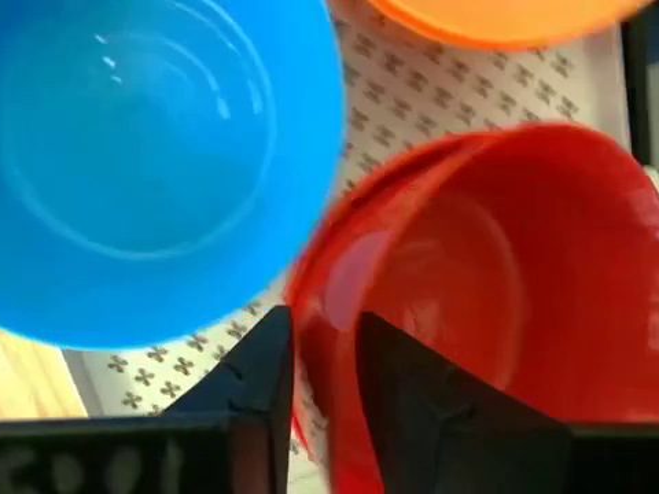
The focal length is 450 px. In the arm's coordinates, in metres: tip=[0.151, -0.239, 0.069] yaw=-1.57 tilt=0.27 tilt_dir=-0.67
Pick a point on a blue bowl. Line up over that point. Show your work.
Blue bowl: pixel (95, 139)
Spot straight below the gripper: (330, 328)
Gap right in the picture ~ -0.066 m
Gap up in the picture ~ 0.051 m
Picture right, in the arm's axes = (cos(yaw), sin(yaw)) = (cos(-1.57), sin(-1.57)) = (0.001, -1.000)
Picture up, in the arm's axes = (-sin(yaw), cos(yaw)) = (1.000, 0.001)
Move = gap right * picture right + gap up * picture up = -0.066 * (0.001, -1.000) + 0.051 * (1.000, 0.001) = (0.051, 0.066) m
Goal = tip + move = (0.151, -0.239) + (0.051, 0.066) = (0.202, -0.173) m
Distance to move = sqrt(0.051**2 + 0.066**2) = 0.083 m
Already lined up (within 0.02 m)? 0.083 >= 0.02, so no
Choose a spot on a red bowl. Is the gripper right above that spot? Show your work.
Red bowl: pixel (497, 242)
Spot straight below the gripper: (330, 328)
Gap right in the picture ~ 0.070 m
Gap up in the picture ~ 0.015 m
Picture right, in the arm's axes = (cos(yaw), sin(yaw)) = (cos(-1.57), sin(-1.57)) = (0.001, -1.000)
Picture up, in the arm's axes = (-sin(yaw), cos(yaw)) = (1.000, 0.001)
Move = gap right * picture right + gap up * picture up = 0.070 * (0.001, -1.000) + 0.015 * (1.000, 0.001) = (0.015, -0.070) m
Goal = tip + move = (0.151, -0.239) + (0.015, -0.070) = (0.166, -0.309) m
Distance to move = sqrt(0.015**2 + (-0.070)**2) = 0.072 m
Lined up (within 0.02 m)? 0.072 >= 0.02, so no
